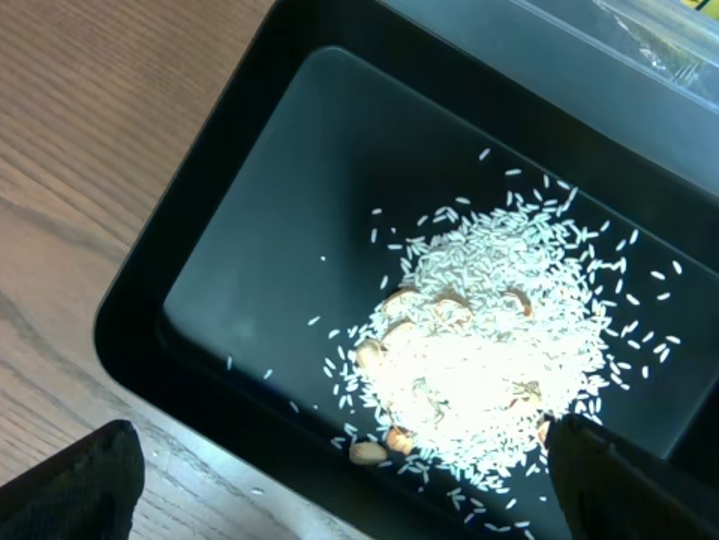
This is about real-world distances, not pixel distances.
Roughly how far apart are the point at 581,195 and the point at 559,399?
0.10 metres

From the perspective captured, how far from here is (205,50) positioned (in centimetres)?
23.2

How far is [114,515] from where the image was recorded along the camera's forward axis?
8.3 cm

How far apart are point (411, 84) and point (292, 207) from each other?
0.08 meters

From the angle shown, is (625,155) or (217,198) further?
(217,198)

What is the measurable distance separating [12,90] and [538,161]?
0.845 feet

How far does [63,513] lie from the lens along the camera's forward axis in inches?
2.69

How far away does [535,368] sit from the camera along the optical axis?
0.23m

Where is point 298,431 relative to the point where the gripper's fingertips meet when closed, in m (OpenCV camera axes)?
(-0.025, 0.044, 0.140)

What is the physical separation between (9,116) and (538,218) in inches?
10.34

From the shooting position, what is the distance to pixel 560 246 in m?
0.23

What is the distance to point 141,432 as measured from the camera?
0.24 meters

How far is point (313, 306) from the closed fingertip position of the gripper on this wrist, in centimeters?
14.0

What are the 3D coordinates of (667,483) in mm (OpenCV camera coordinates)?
(42, 29, 67)

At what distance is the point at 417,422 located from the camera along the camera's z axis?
23.3 cm

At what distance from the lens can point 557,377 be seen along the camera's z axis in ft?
0.77

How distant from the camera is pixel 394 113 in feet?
0.76

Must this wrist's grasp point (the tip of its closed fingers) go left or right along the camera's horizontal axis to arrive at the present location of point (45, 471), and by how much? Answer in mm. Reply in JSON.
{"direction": "left", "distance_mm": 41}

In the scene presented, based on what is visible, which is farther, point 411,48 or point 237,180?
point 237,180

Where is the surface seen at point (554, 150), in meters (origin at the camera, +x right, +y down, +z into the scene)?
(0.087, -0.053, 0.221)

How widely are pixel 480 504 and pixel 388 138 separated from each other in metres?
0.18

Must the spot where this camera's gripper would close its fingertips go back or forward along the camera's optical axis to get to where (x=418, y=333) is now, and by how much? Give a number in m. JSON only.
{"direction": "forward", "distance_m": 0.134}

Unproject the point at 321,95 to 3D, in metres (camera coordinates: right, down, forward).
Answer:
(-0.018, -0.083, 0.230)

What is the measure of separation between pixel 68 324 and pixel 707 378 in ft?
1.02
